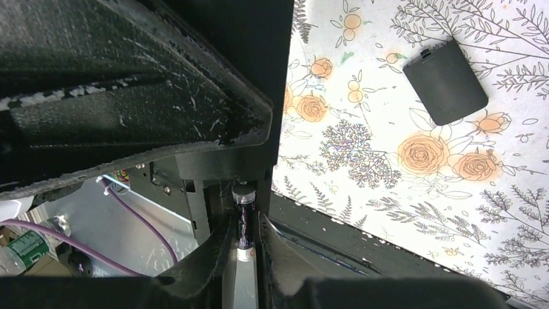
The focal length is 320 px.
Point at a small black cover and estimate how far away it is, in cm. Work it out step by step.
Location: (440, 75)
Opposite edges: (426, 50), (463, 116)
Size in pixels = sqrt((463 - 426)**2 + (116 - 50)**2) = 76 px
Physical size ~ 5.9 cm
Depth = focal length * physical size / size in pixels = 320 * 5.9 / 76 = 24.8 cm
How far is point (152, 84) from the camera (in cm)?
7.7
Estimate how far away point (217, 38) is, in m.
0.08
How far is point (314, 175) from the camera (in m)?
0.35
